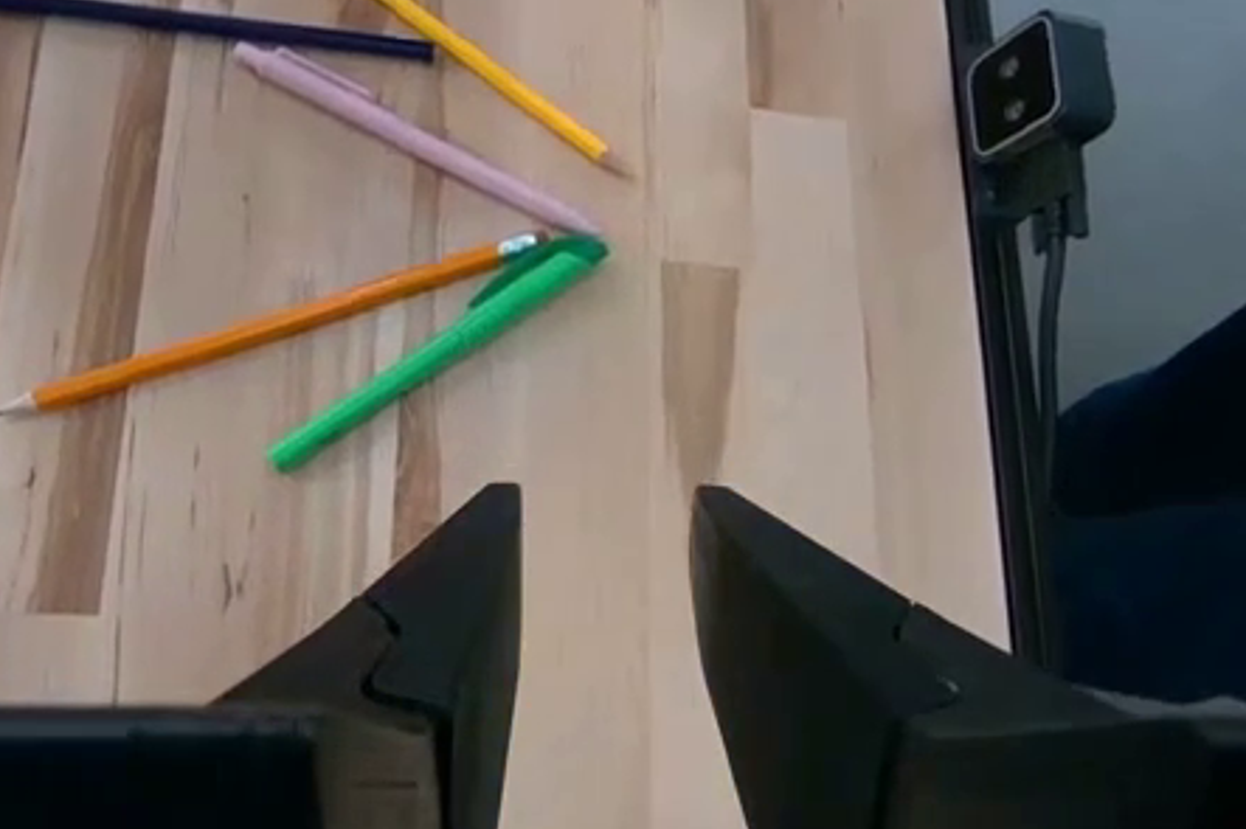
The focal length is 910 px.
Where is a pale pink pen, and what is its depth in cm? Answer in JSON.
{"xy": [285, 68], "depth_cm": 33.2}
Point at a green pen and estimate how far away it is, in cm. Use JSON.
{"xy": [541, 276], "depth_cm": 32.6}
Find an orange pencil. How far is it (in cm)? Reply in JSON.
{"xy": [102, 380], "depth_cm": 29.5}
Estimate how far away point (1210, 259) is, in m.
1.504
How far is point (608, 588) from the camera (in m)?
0.318
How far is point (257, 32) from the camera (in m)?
0.335
